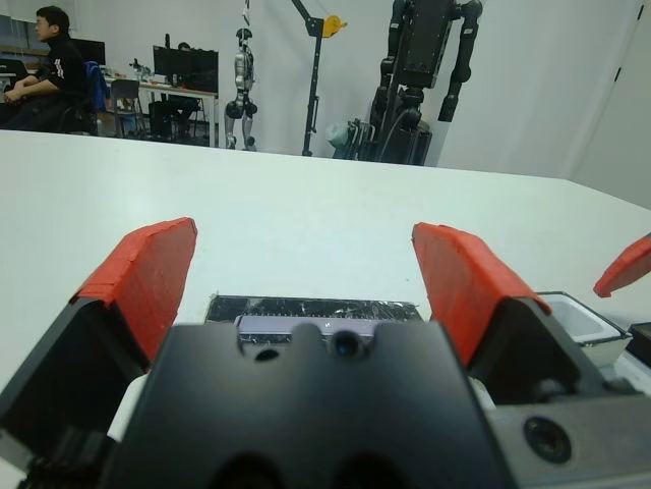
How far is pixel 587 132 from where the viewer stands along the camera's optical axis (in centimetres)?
220.6

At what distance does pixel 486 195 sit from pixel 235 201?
1.335 feet

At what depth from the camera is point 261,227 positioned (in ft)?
0.976

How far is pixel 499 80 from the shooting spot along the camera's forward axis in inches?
81.25

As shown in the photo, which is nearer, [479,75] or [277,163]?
[277,163]

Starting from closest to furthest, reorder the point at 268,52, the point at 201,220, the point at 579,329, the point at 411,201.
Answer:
the point at 579,329, the point at 201,220, the point at 411,201, the point at 268,52

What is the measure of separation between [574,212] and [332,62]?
77.24 inches

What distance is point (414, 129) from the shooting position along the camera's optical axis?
1.470 m

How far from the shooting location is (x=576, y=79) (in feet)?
6.730

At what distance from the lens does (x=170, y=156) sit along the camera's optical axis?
48.4 centimetres

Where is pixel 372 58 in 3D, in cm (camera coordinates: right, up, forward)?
(42.9, 130.6, 200.8)

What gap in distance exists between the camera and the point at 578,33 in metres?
1.925

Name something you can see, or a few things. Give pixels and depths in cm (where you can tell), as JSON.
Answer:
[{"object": "lid", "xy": [312, 312], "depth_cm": 15.3}, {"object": "seated person", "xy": [46, 63]}]

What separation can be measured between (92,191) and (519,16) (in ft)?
8.737

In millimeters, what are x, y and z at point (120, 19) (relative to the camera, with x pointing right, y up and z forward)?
(-1421, 1803, 2276)

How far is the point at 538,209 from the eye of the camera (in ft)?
1.525

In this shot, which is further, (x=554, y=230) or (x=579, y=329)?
(x=554, y=230)

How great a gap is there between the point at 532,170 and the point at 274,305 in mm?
2885
